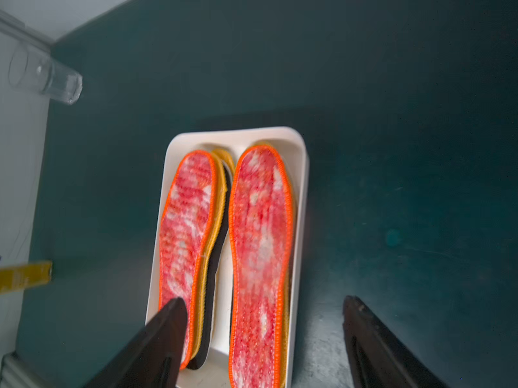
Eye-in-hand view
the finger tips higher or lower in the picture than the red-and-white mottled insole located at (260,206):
lower
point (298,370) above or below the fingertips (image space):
below
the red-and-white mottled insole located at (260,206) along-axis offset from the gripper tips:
13 cm
